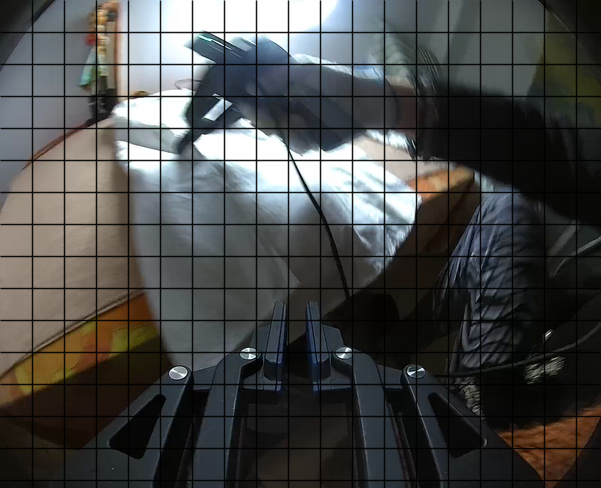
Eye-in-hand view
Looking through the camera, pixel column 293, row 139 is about 0.206 m away.
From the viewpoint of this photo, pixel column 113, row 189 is 0.233 m away.
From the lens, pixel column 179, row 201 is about 0.199 m away.
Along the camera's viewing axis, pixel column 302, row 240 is 0.197 m out.
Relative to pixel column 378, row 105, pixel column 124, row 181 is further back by 0.069 m.
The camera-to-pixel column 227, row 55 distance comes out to 0.153 m.
